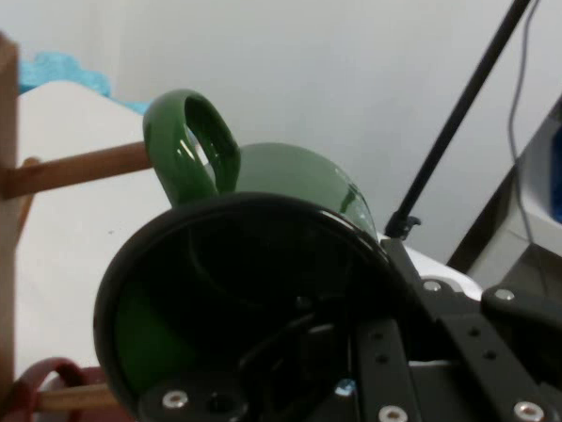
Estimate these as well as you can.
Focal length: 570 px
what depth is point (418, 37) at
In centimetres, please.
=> 93.8 cm
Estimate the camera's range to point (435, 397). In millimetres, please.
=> 107 mm
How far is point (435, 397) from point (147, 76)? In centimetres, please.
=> 110.0 cm
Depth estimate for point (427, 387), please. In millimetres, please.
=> 111 mm
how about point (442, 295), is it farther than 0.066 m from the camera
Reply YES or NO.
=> YES
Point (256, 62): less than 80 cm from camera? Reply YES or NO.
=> NO
